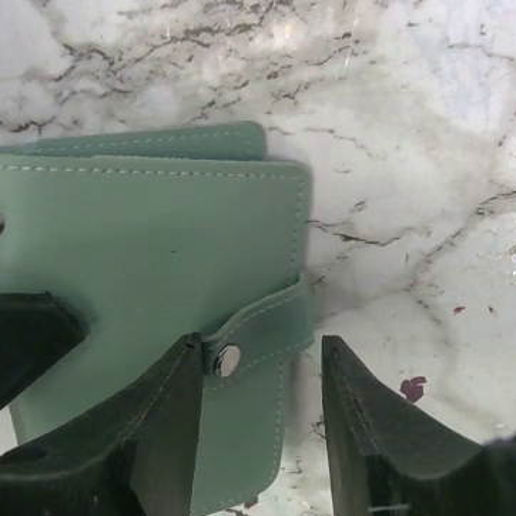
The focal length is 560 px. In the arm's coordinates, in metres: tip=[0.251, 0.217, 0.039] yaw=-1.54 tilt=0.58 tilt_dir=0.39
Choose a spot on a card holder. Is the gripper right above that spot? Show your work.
Card holder: at (144, 247)
Spot straight below the gripper: (272, 342)
Gap right in the picture: about -0.029 m
Gap up in the picture: about 0.029 m
Picture right, in the arm's axes = (cos(yaw), sin(yaw)) = (cos(-1.54), sin(-1.54)) = (0.031, -1.000)
Picture up, in the arm's axes = (-sin(yaw), cos(yaw)) = (1.000, 0.031)
Move = gap right * picture right + gap up * picture up = -0.029 * (0.031, -1.000) + 0.029 * (1.000, 0.031) = (0.028, 0.030) m
Goal = tip + move = (0.251, 0.217) + (0.028, 0.030) = (0.279, 0.247) m
Length of the move = sqrt(0.028^2 + 0.030^2) = 0.041 m
Lined up (within 0.02 m)? 0.041 >= 0.02, so no
